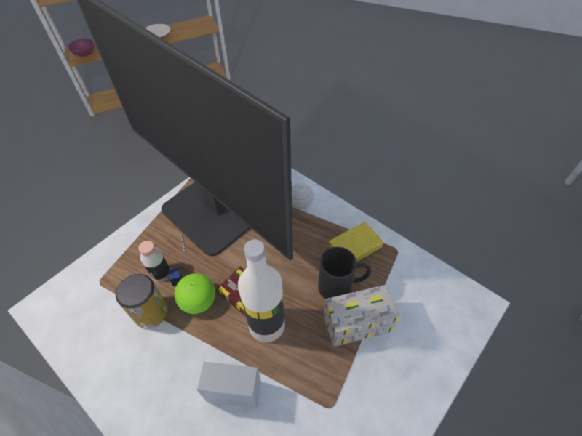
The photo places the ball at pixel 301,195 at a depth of 97 cm.
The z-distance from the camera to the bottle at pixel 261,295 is 66 cm.
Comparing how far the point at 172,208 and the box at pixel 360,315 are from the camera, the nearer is the box at pixel 360,315.
